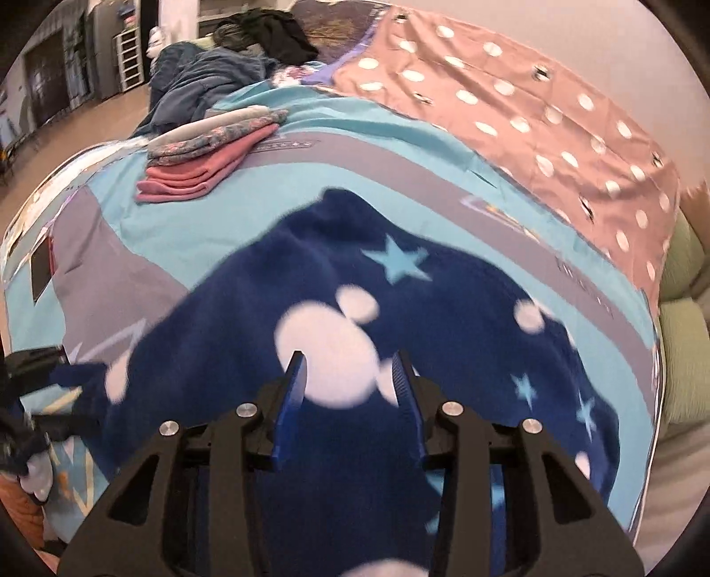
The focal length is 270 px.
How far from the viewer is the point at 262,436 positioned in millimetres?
67

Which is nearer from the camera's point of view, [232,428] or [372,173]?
[232,428]

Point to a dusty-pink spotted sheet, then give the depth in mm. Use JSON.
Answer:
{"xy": [510, 111], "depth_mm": 647}

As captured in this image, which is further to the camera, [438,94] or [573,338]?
[438,94]

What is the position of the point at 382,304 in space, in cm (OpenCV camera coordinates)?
(2.2, 1.0, 18.9)

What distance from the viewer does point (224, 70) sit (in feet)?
1.733

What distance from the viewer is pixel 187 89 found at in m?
0.497

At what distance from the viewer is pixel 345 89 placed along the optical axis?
2.311 ft

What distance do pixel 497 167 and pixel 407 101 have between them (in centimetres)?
32.0

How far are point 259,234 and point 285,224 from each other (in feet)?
0.217

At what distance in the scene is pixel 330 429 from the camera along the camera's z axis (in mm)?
132

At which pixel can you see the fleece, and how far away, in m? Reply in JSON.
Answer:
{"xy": [400, 311], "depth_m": 0.187}

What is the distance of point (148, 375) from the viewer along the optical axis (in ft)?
0.408

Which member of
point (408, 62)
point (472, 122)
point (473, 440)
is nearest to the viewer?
point (473, 440)

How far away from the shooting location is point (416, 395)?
86 millimetres

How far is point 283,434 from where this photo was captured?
0.072m

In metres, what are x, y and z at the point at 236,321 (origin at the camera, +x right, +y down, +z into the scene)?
(-0.070, 0.019, 0.155)

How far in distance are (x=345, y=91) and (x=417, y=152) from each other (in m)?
0.397

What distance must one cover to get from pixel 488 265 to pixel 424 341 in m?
0.103
